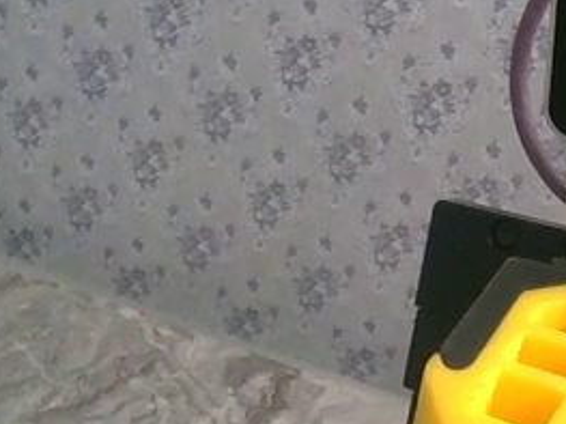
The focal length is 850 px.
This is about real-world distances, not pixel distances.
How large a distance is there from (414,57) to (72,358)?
355mm

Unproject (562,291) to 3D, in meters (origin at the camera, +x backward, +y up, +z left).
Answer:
(-0.137, -0.013, -0.047)

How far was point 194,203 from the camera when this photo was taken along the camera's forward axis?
31.58 inches

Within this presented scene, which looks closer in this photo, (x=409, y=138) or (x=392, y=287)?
(x=409, y=138)

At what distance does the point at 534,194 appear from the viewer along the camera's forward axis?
68.3cm

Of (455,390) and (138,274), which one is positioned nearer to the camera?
(455,390)

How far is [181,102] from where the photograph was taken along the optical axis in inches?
30.43

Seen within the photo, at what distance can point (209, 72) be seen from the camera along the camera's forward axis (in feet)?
2.475

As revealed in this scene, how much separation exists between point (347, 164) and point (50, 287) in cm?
27.3

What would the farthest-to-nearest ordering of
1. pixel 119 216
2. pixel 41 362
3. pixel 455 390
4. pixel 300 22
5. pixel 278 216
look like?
pixel 119 216
pixel 278 216
pixel 300 22
pixel 41 362
pixel 455 390

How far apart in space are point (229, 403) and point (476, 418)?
56.4cm

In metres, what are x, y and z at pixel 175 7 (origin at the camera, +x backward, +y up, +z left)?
(-0.747, 0.166, 0.084)

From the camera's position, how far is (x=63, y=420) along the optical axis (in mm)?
611

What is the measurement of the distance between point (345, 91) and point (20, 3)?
0.292 metres

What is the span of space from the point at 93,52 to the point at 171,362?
11.06 inches

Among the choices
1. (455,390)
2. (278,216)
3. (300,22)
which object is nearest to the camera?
(455,390)

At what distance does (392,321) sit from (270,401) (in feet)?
0.516

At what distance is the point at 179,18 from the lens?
74.9cm

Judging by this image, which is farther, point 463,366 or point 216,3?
point 216,3

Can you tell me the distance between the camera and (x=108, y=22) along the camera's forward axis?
77.3cm

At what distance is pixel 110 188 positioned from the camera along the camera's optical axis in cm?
82.8

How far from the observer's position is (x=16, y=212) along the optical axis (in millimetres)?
873

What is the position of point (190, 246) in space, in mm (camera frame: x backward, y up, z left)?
(-818, -34, 83)
